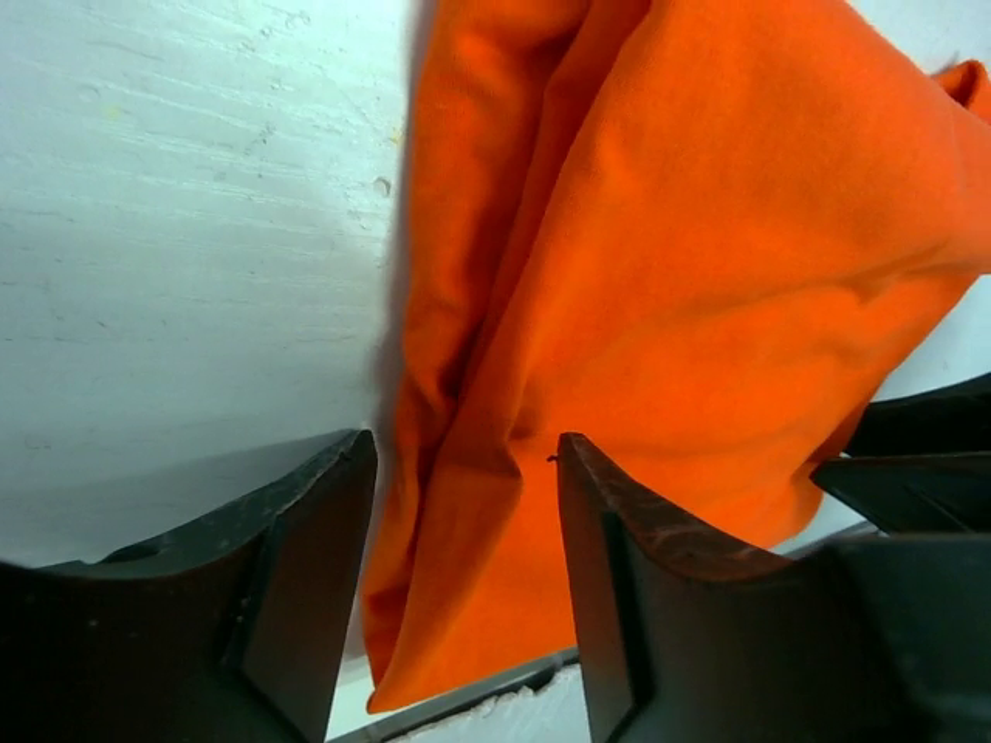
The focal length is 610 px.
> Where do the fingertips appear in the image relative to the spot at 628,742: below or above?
In the image, the fingertips are above the spot at 628,742.
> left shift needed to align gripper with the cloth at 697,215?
no
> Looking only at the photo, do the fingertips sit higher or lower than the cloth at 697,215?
The fingertips are lower in the photo.
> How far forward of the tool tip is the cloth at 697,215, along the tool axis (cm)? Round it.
Around 3cm forward.
